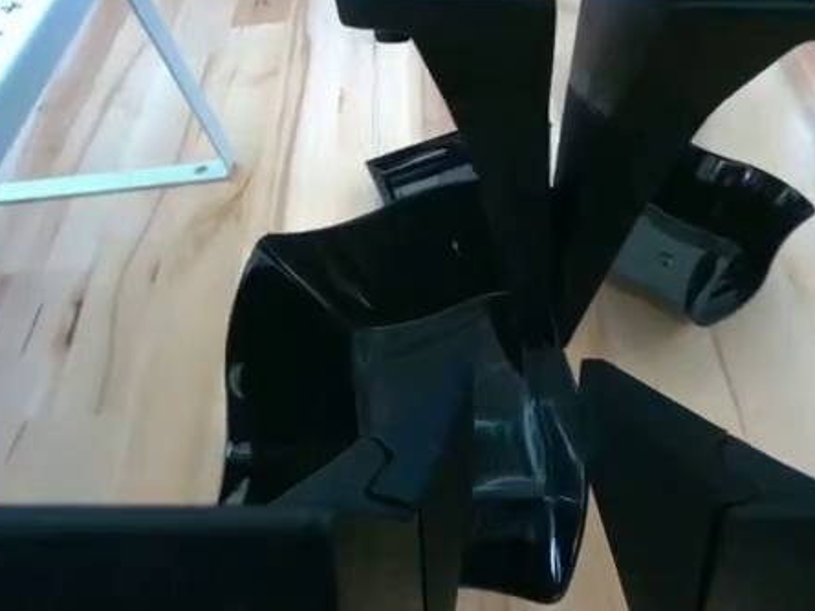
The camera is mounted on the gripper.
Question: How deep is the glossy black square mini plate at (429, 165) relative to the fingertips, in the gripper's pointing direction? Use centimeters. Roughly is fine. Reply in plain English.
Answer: The glossy black square mini plate at (429, 165): 22 cm.

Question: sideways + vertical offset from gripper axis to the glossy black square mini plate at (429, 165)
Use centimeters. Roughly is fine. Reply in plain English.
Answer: Approximately 4 cm left and 1 cm up.

